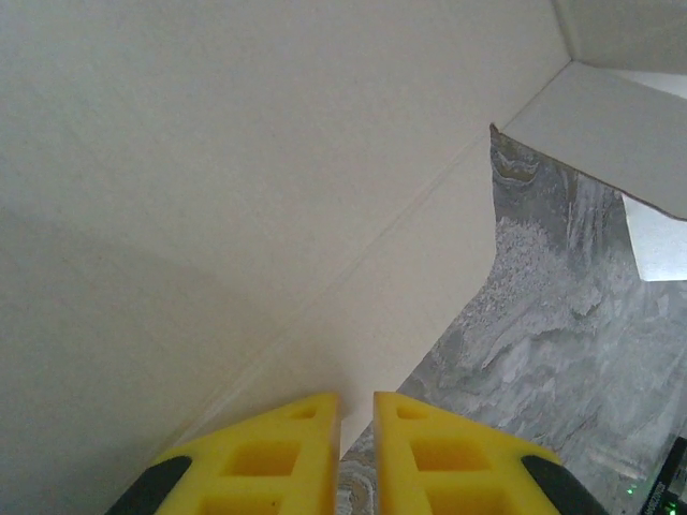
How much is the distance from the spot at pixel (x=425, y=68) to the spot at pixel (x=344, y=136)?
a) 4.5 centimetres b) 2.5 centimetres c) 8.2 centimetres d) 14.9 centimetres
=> b)
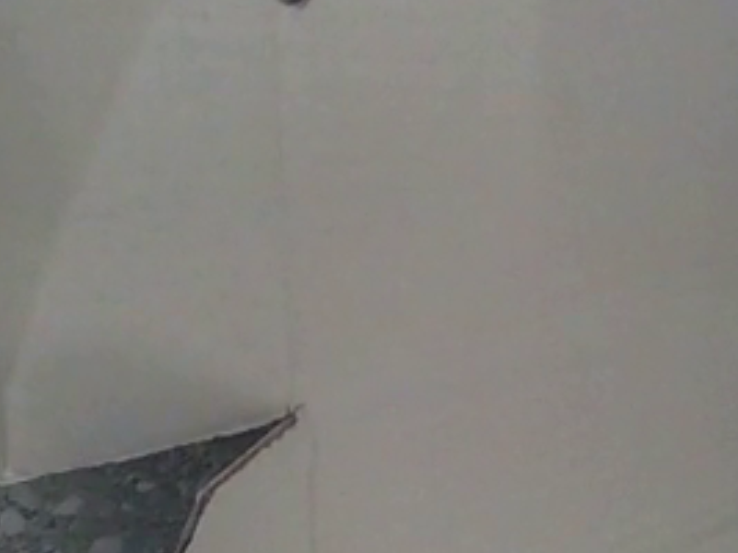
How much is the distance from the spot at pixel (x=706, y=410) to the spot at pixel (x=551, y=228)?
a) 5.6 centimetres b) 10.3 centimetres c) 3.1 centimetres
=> a)
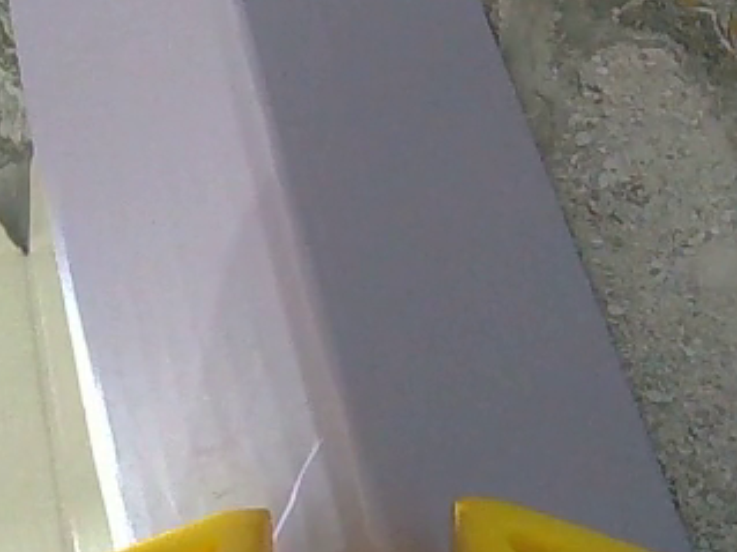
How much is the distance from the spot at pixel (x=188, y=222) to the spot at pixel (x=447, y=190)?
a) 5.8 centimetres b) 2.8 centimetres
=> a)
